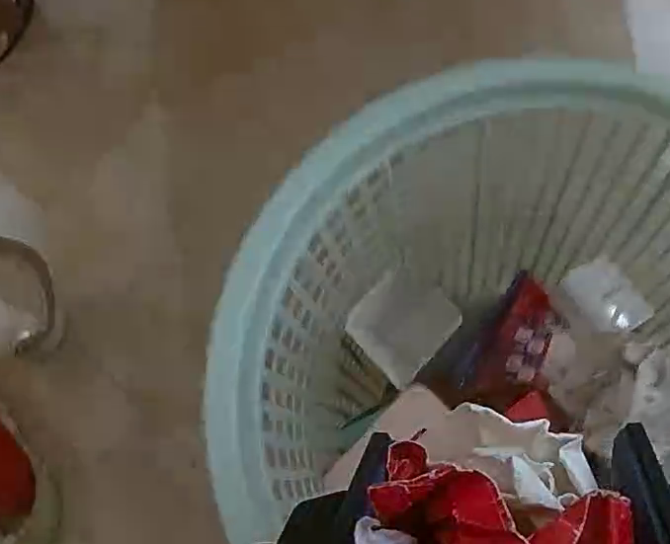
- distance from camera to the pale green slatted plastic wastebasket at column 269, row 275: 20 centimeters
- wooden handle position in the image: not in frame
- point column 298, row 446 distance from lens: 22 centimeters
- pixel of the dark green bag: not in the image
